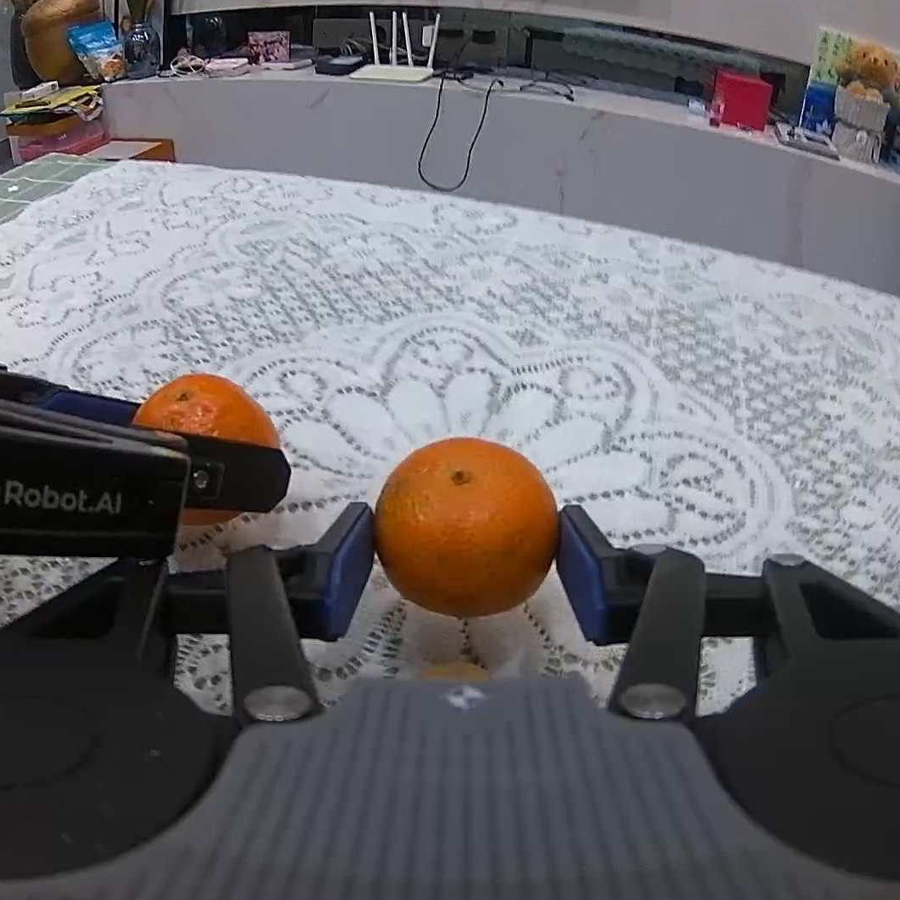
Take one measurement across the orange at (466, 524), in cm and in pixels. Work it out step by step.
True size ≈ 4.0 cm
Edge pixels: (466, 438), (466, 617)
Size in the image = 617 - 438 = 179 px
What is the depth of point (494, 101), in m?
1.403
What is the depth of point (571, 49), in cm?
155.4
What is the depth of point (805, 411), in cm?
27.2
